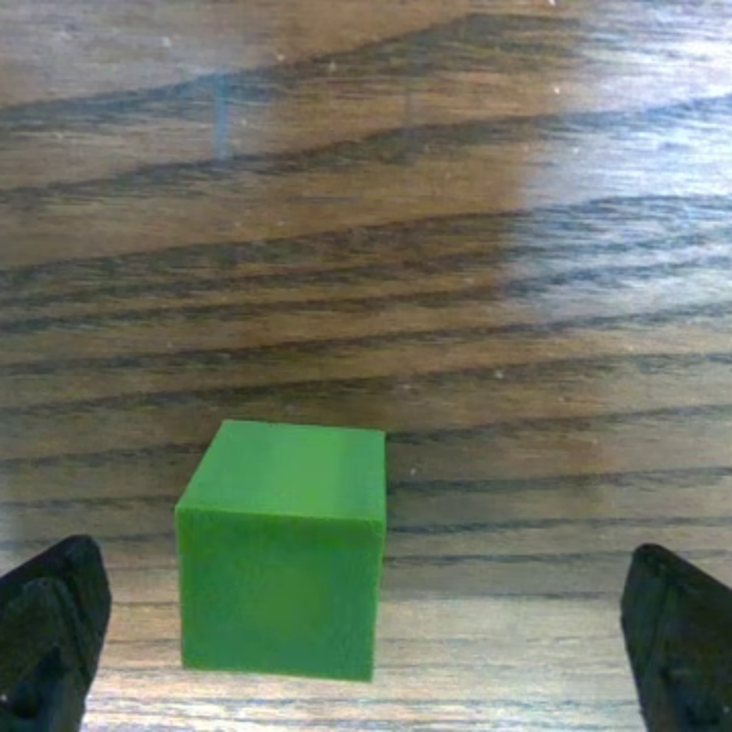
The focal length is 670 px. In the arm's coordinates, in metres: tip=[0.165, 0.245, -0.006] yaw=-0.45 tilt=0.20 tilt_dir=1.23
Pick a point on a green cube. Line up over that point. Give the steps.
Green cube: pixel (279, 576)
Going straight down, the gripper lands at: (363, 577)
Offset right in the picture ≈ -0.010 m
Offset up in the picture ≈ 0.009 m
Picture right, in the arm's axes = (cos(yaw), sin(yaw)) = (cos(-0.45), sin(-0.45)) = (0.900, -0.435)
Picture up, in the arm's axes = (-sin(yaw), cos(yaw)) = (0.435, 0.900)
Move = offset right × picture right + offset up × picture up = -0.010 × (0.900, -0.435) + 0.009 × (0.435, 0.900) = (-0.005, 0.012) m
New position = tip + move = (0.165, 0.245) + (-0.005, 0.012) = (0.160, 0.257) m
Length of the move = √((-0.005)² + 0.012²) = 0.013 m
Lined up already (within 0.02 m)? 0.013 < 0.02, so yes
